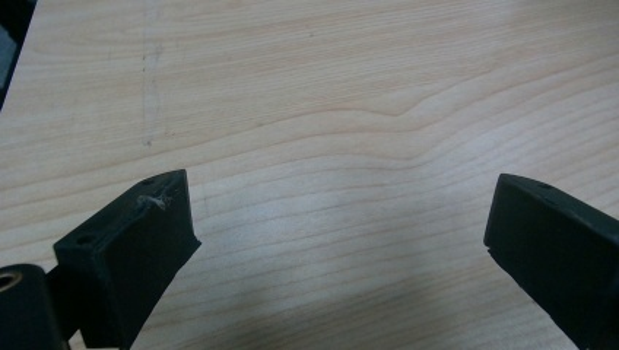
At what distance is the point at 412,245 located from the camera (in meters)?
0.12

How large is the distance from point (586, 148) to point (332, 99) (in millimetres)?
115

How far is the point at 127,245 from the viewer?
62 mm

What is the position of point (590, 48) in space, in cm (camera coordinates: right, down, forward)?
(14.7, -6.6, 16.5)

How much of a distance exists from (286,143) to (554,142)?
12.0cm

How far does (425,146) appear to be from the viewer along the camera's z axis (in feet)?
0.47

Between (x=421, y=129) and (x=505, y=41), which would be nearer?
(x=421, y=129)

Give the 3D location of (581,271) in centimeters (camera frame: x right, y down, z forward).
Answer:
(5.2, 1.9, 6.0)

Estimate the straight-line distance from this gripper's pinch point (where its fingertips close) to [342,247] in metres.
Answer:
0.02

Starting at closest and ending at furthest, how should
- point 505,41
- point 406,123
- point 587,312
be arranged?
point 587,312 < point 406,123 < point 505,41

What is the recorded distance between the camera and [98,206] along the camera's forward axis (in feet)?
0.46

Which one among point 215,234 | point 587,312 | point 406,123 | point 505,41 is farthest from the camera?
point 505,41

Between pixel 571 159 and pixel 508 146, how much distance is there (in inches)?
0.99

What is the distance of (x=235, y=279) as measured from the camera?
12.1cm

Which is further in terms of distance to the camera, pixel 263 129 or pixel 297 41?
pixel 297 41

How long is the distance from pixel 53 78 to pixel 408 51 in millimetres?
203

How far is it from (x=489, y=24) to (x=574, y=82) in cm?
5.5

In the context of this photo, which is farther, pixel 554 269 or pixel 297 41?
pixel 297 41

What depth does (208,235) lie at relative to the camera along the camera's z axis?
5.11 inches

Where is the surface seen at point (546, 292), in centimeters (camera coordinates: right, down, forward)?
(5.2, 2.6, 6.8)

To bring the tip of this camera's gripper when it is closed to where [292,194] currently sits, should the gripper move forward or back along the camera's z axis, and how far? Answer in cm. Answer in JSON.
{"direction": "forward", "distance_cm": 2.3}

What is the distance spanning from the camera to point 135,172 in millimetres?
147

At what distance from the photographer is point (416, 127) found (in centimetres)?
14.9

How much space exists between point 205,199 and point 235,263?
33 mm

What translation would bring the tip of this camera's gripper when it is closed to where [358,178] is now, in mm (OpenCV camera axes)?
(12, -6, 24)

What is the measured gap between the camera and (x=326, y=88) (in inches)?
6.48

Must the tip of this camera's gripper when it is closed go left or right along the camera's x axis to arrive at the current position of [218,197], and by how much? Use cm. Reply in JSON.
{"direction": "left", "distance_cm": 4.9}
